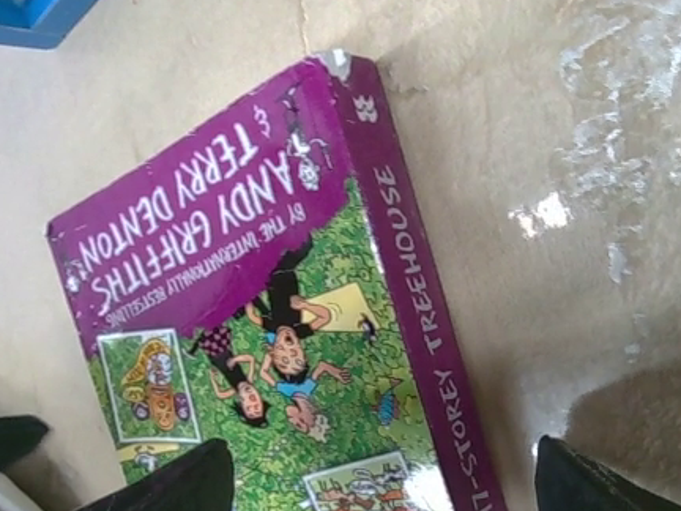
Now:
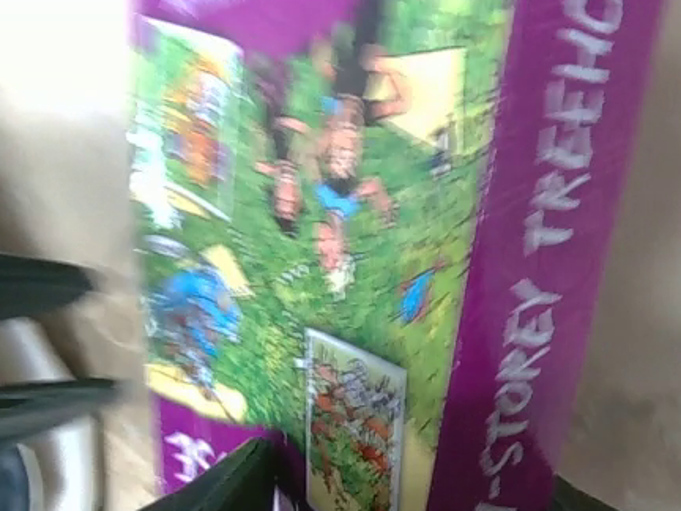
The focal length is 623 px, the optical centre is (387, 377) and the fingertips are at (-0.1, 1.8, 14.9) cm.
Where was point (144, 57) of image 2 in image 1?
[103, 362]
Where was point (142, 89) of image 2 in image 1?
[107, 382]
